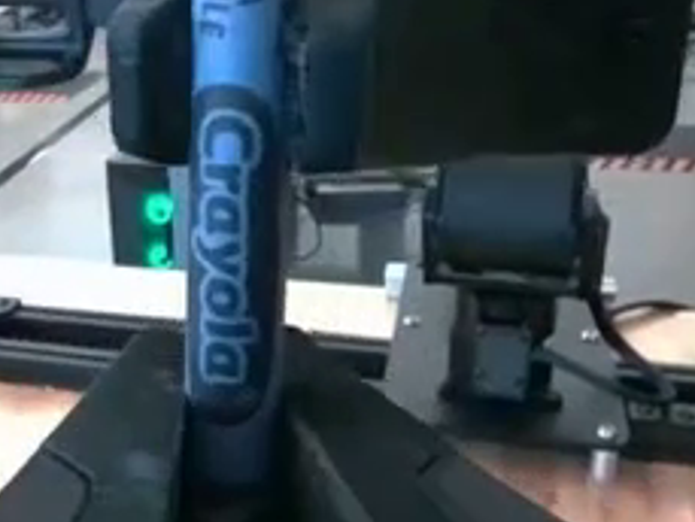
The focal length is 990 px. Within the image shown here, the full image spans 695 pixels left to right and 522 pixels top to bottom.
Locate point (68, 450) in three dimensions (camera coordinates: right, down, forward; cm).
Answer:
(-2.1, 1.4, 7.2)

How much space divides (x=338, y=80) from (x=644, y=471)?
526 millimetres

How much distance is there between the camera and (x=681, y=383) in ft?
1.99

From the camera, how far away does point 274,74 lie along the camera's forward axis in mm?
77

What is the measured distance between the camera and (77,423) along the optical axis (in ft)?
0.26

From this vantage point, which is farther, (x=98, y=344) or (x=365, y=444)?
(x=98, y=344)

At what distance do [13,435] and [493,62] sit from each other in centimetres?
51.9

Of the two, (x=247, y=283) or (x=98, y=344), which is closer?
(x=247, y=283)

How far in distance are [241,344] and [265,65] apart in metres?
0.02

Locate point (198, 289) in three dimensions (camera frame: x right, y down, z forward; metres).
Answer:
(-0.013, 0.002, 0.082)

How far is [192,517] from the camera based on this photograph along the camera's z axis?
8.6 cm

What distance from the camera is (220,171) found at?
0.257 ft

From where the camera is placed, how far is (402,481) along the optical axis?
73mm

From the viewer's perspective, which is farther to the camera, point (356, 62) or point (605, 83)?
point (605, 83)

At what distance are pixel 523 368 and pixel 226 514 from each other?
0.49 metres

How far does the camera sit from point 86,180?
3.51 meters

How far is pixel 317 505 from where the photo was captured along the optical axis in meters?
0.07
